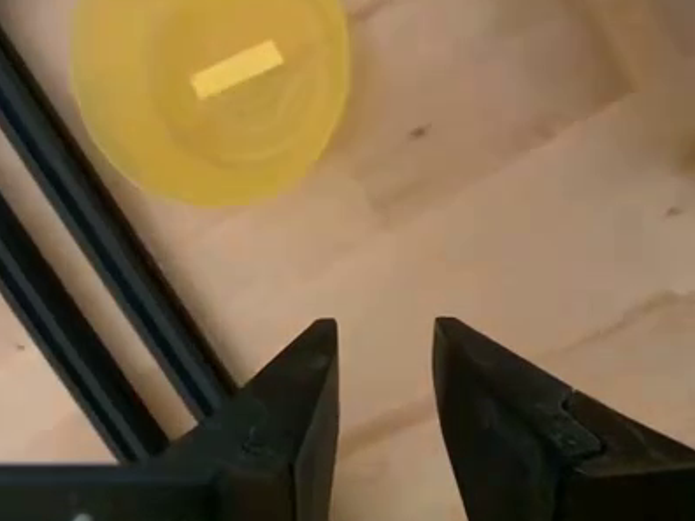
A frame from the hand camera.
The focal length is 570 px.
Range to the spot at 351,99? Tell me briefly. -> It's 25.6 centimetres away.
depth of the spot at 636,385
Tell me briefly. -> Depth: 27.4 centimetres.
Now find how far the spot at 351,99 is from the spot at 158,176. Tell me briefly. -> It comes to 10.1 centimetres.
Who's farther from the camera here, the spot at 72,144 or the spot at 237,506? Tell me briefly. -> Farther: the spot at 72,144
